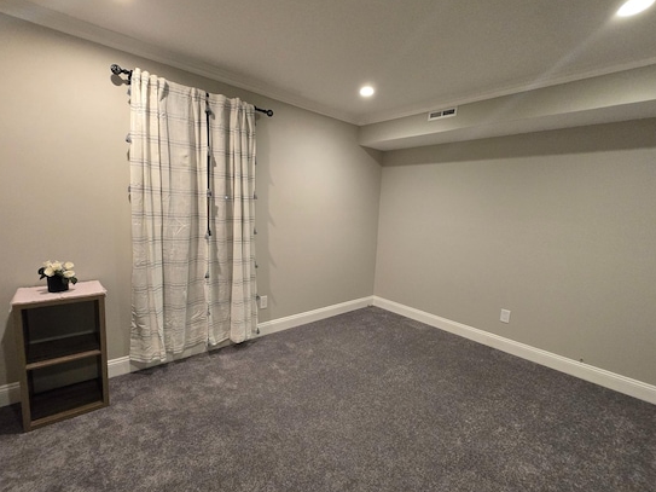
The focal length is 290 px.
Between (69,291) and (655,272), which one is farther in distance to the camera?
(655,272)

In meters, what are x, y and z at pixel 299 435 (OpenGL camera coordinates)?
(-0.17, -1.13, -1.71)

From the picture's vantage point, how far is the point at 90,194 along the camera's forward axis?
201cm

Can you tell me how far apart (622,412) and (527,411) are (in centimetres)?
71

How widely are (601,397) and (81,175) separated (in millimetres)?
4135

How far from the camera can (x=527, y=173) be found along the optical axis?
282 cm

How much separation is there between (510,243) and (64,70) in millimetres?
3818

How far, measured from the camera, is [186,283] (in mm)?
2375

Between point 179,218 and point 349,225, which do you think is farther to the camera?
point 349,225

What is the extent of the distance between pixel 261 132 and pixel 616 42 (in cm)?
256

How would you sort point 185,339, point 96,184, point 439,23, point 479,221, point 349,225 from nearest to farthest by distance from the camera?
point 439,23 < point 96,184 < point 185,339 < point 479,221 < point 349,225

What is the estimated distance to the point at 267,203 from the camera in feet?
9.70

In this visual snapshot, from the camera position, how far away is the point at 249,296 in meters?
2.76

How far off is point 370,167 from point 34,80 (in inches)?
124

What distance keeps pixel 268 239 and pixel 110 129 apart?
152 cm

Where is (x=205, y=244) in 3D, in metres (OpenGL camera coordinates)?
(-1.03, 0.01, -2.46)

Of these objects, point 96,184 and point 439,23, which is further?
point 96,184

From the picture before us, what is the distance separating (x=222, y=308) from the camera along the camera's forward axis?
2.68 m

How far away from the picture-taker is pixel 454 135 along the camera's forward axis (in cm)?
306

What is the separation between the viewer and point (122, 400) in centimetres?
193

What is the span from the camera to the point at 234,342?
2.76m

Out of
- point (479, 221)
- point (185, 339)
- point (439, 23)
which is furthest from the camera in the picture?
point (479, 221)

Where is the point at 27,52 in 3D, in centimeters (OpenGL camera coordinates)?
(-180, 115, -176)
